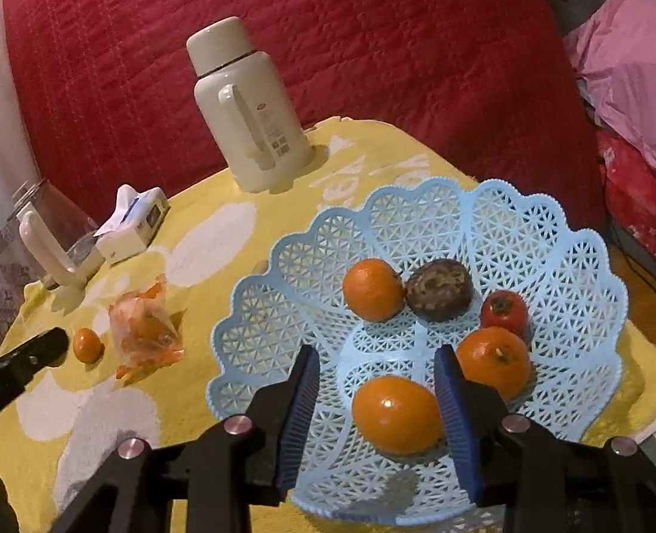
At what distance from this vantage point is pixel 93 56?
0.836m

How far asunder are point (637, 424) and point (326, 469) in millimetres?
155

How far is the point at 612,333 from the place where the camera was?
11.6cm

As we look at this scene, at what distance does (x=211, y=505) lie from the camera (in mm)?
56

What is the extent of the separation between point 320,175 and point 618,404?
40.6 centimetres

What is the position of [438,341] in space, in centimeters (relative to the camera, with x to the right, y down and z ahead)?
(6.4, 4.5, 20.6)

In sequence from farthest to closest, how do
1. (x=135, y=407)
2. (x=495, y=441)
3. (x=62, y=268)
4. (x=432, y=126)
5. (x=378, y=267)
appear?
(x=432, y=126) > (x=62, y=268) > (x=135, y=407) > (x=378, y=267) > (x=495, y=441)

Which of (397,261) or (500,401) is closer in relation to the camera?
(500,401)

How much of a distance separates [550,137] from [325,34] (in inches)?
28.69

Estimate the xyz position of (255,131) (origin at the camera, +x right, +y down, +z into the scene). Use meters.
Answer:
(-0.096, -0.171, 0.444)

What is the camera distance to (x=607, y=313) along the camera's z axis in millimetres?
127

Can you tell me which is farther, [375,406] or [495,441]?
[375,406]

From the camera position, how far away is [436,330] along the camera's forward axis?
212mm

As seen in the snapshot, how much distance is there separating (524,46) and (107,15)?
50.53 inches

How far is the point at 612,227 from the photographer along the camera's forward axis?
97.1cm

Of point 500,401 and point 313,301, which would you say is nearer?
point 500,401

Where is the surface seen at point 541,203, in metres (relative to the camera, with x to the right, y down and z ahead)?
(0.124, -0.037, 0.186)

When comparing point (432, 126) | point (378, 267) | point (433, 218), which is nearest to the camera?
point (378, 267)

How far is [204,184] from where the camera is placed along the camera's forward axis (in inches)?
24.03

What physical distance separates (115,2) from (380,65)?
0.870 metres

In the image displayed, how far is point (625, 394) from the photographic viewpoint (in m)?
0.134

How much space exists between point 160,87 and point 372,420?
107.1cm

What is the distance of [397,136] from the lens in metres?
0.498
